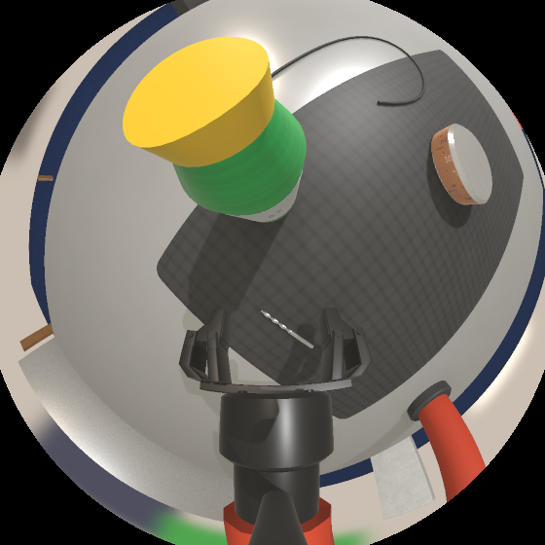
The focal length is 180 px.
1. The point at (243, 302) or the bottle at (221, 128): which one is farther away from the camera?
point at (243, 302)
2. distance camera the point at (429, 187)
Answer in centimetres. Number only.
11.1
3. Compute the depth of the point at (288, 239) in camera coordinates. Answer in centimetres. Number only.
13.7
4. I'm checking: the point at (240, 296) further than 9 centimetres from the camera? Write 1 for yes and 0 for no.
1
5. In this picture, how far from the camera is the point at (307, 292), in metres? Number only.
0.146
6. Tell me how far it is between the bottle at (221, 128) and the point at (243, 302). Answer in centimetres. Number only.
14.1
